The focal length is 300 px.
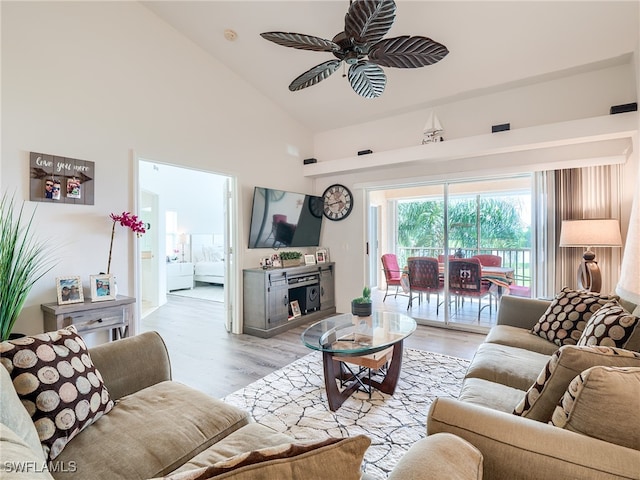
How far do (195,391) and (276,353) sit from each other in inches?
73.1

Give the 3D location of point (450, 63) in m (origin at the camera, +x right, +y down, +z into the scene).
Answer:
(1.45, -1.96, 3.33)

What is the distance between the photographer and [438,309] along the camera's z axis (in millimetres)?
4898

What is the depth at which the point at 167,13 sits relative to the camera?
10.5 feet

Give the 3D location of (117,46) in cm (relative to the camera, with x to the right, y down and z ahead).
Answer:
(-196, -187, 291)

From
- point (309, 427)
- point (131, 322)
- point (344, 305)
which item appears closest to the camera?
point (309, 427)

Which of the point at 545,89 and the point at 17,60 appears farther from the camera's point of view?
the point at 545,89

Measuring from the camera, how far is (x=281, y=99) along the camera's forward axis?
450cm

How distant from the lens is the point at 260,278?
4.01 m

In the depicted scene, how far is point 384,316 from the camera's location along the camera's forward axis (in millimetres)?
3131

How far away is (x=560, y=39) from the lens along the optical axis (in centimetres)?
286

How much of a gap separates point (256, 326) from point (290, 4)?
12.0 ft

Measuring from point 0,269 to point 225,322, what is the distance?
2765 mm

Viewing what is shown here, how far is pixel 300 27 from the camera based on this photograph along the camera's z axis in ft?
10.3

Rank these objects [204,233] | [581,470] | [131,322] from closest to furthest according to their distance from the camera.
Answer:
[581,470] → [131,322] → [204,233]

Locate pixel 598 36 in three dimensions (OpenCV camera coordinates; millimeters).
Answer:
(2580, -1885, 2781)

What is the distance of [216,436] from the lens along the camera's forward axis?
1332 mm

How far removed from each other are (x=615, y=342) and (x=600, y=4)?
9.14ft

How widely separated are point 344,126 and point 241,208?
7.36 ft

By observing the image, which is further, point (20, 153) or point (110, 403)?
point (20, 153)

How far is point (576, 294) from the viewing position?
2.42 metres

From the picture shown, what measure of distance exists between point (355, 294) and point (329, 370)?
2.86 metres

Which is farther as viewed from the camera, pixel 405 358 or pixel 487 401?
pixel 405 358
